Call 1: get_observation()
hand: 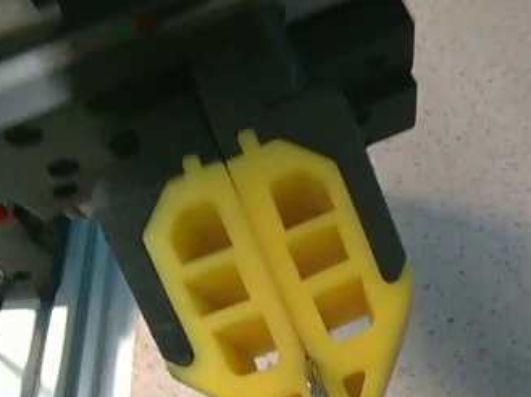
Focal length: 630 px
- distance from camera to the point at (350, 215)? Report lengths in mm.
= 123
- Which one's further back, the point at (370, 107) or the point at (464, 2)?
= point at (464, 2)
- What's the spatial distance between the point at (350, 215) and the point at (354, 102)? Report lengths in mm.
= 50
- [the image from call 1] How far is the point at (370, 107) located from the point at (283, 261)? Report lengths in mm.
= 61
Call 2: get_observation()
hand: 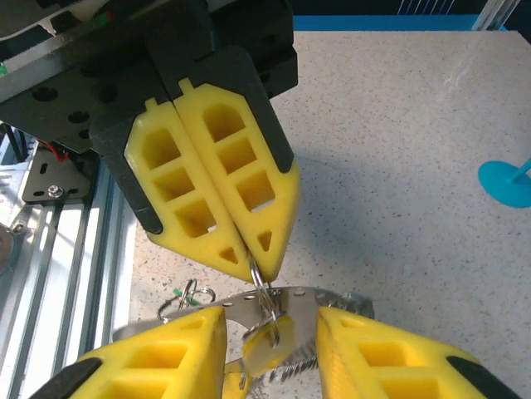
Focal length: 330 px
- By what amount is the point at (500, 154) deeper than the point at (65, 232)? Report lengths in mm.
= 112
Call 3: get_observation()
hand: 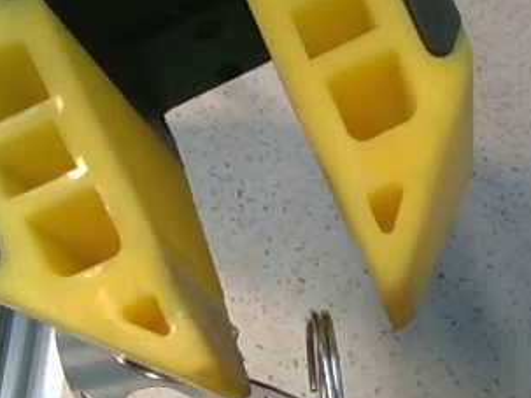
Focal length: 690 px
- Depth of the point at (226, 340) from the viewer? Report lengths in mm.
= 104
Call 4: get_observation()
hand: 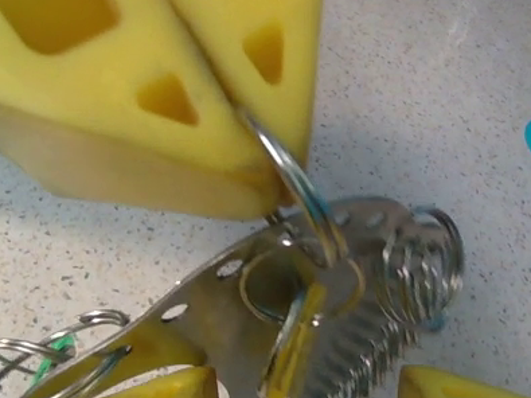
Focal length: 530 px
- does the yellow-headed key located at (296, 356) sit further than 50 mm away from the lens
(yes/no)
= yes
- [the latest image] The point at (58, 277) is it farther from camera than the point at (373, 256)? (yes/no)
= yes
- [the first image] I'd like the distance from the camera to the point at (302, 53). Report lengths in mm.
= 146
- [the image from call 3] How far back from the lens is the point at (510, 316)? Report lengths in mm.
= 345
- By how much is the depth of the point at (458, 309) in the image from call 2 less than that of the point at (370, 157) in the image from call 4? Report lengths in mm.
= 63
